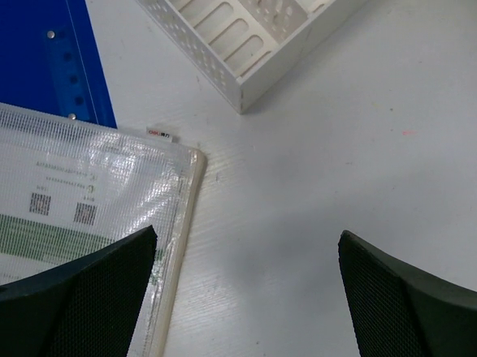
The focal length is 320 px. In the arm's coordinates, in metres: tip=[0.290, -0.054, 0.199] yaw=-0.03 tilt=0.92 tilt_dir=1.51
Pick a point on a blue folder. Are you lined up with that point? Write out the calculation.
Blue folder: at (50, 68)
Spot straight below the gripper: (245, 220)
Offset right in the picture ≈ -0.200 m
Offset up in the picture ≈ 0.151 m
Picture right, in the arm's axes = (cos(yaw), sin(yaw)) = (cos(-0.03), sin(-0.03)) = (1.000, -0.030)
Picture up, in the arm's axes = (-sin(yaw), cos(yaw)) = (0.030, 1.000)
Move = offset right × picture right + offset up × picture up = -0.200 × (1.000, -0.030) + 0.151 × (0.030, 1.000) = (-0.195, 0.157) m
New position = tip + move = (0.290, -0.054) + (-0.195, 0.157) = (0.095, 0.103) m
Length of the move = √((-0.195)² + 0.157²) = 0.250 m
Lined up (within 0.02 m)? 0.250 ≥ 0.02, so no
